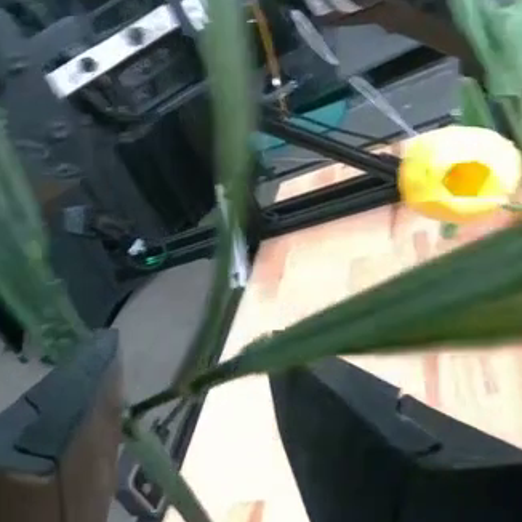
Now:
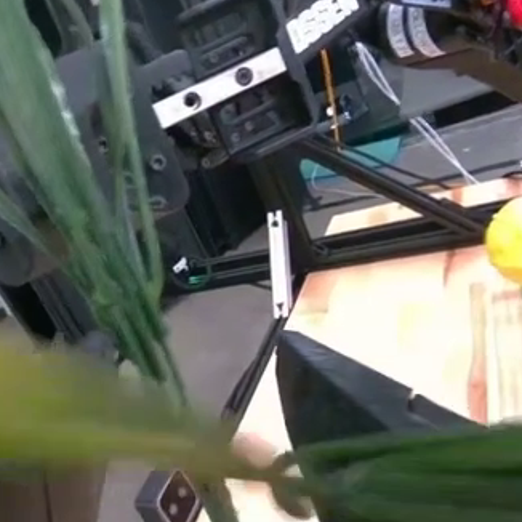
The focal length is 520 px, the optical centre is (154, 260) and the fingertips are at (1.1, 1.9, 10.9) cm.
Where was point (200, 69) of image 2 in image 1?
[94, 34]
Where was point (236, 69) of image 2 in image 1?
[127, 30]
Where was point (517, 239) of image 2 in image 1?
[426, 174]
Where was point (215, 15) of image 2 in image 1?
out of view
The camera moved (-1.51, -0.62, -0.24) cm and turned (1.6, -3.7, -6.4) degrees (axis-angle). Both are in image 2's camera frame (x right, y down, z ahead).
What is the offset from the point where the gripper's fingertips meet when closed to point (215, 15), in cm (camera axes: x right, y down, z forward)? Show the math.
Match in image 1: out of view, so can't triangulate
Depth by eye ≈ 18.2 cm
Right of the camera = (x - centre x) · depth / focal length = (215 - 154) · 18.2 / 520 = 2.1 cm
Down from the camera = (y - centre y) · depth / focal length = (15 - 260) · 18.2 / 520 = -8.6 cm
From the fingertips = (right, down, depth) - fingertips = (2.1, -8.6, 18.2) - (1.1, 1.9, 10.9) = (1.0, -10.5, 7.3) cm
Between the fingers? no
